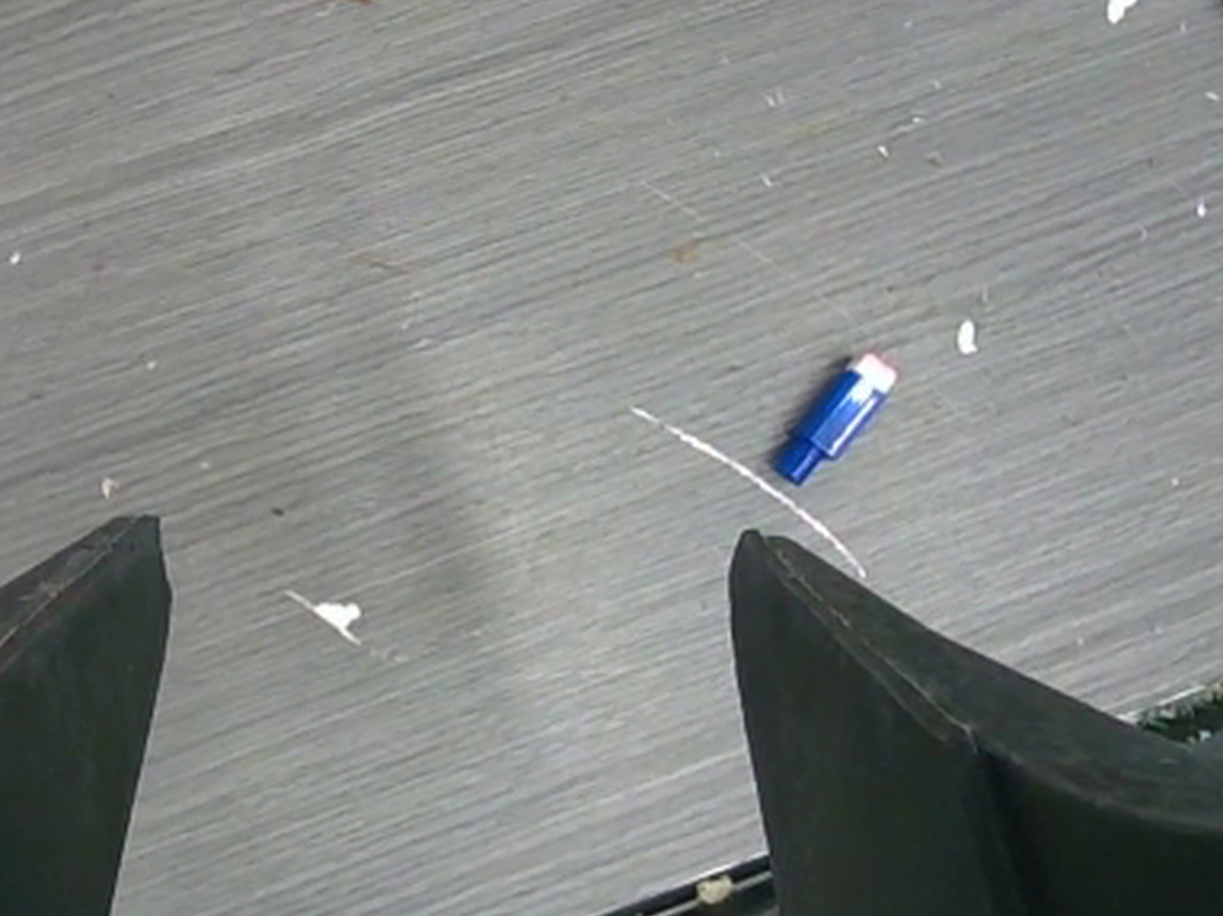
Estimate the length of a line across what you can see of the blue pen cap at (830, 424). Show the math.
True span ≈ 4.1 cm
Edges: (784, 478), (885, 362)
Apparent span = √((885 − 784)² + (478 − 362)²) = 154 px
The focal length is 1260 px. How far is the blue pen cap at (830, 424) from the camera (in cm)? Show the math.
Distance = focal length × true span ÷ apparent span = 1260 × 4.1 ÷ 154 = 33.5 cm
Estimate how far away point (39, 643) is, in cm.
10.3
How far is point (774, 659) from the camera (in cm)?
12.7
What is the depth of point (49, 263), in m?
0.330
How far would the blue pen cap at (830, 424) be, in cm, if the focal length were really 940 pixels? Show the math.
Distance = focal length × true span ÷ apparent span = 940 × 4.1 ÷ 154 = 25.0 cm
